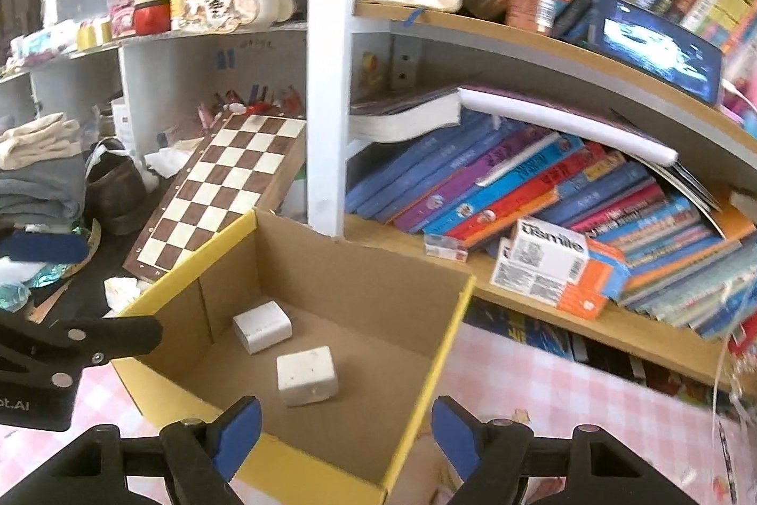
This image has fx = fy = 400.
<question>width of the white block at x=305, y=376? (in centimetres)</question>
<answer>Around 5.2 centimetres across.</answer>
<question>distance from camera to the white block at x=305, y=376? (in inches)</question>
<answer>Roughly 13.8 inches.</answer>
